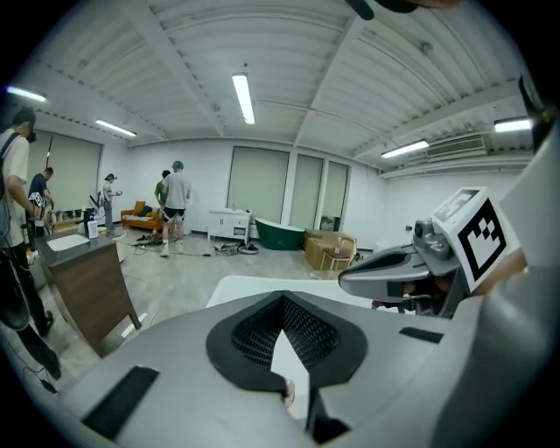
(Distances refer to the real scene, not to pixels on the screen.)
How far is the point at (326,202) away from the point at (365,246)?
About 1.95 metres

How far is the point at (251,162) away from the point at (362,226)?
About 3.77 metres

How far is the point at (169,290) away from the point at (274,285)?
About 1.31 metres

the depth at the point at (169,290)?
About 1.15 metres

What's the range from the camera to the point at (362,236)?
About 3.77 metres

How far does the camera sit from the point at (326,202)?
About 3.68 metres

